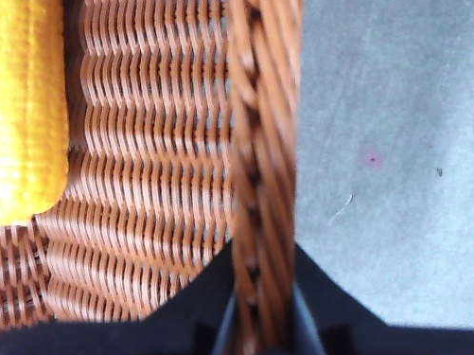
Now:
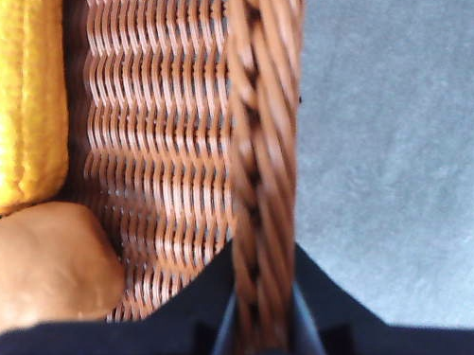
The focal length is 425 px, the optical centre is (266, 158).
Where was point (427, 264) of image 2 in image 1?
hidden
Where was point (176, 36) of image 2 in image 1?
moved
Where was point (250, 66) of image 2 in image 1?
moved
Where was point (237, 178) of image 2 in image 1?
moved
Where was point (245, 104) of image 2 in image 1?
moved
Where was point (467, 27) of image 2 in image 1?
hidden
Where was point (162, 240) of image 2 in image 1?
moved
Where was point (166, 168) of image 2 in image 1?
moved
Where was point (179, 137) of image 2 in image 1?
moved
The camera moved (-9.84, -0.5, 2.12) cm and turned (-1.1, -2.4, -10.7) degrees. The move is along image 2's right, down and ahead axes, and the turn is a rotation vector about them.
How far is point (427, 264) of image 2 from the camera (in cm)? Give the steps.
Match in image 1: hidden, so can't triangulate
Depth: about 25.4 cm
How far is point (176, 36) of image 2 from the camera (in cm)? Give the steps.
Match in image 1: it moved, so can't triangulate
Depth: about 17.2 cm
